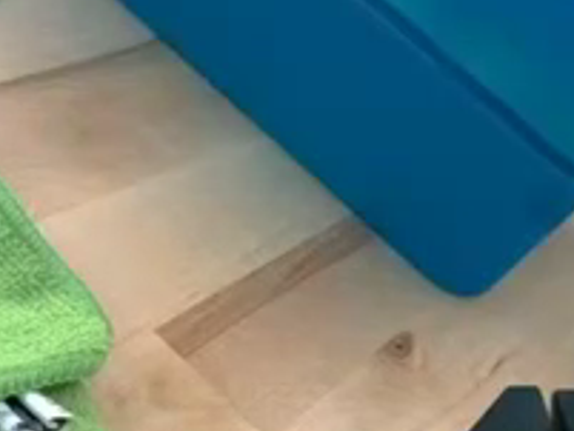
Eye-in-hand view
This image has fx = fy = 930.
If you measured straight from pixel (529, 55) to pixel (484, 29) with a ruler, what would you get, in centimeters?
Just about 3 cm.
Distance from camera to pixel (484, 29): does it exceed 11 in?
yep
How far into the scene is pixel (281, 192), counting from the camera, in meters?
Estimated at 0.34 m.
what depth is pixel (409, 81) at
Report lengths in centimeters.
Depth: 31 cm.
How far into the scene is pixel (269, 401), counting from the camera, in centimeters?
Around 26 cm.
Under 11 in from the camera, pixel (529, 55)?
nope
